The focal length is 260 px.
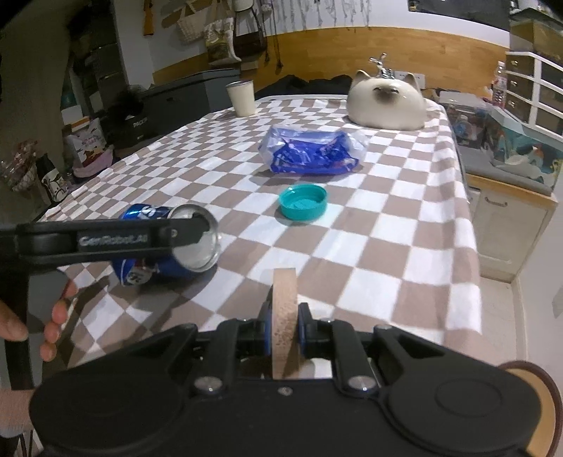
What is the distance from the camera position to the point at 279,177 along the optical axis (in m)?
0.34

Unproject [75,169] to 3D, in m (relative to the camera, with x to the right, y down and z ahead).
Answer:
(-1.820, -0.632, 1.633)

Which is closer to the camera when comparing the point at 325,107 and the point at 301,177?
the point at 301,177

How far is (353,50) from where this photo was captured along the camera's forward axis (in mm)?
1156

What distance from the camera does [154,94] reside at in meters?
1.49

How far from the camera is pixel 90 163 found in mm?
1671

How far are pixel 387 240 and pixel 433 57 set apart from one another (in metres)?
1.42

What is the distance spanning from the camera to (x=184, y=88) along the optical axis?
1367mm

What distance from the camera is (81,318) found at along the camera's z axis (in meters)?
0.18

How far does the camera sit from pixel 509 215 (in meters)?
0.78

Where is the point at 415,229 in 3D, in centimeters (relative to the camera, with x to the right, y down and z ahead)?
(11.9, -1.3, 22.6)

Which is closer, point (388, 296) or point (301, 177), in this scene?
point (388, 296)

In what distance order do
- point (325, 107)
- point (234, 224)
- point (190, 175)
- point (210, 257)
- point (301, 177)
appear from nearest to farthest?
point (210, 257) → point (234, 224) → point (301, 177) → point (190, 175) → point (325, 107)

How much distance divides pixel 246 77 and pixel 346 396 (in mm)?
1918

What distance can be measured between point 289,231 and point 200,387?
20.2 cm

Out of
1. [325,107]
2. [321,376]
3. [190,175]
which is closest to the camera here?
[321,376]

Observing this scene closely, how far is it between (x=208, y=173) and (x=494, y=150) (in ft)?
3.42

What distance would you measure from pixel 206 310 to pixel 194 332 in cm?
10.7

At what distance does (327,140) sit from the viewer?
1.129 feet

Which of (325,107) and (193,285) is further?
(325,107)

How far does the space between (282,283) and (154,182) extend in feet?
1.21

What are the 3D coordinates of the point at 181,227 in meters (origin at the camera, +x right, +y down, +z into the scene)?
(-0.068, -0.010, 0.157)

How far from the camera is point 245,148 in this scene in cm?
45.4
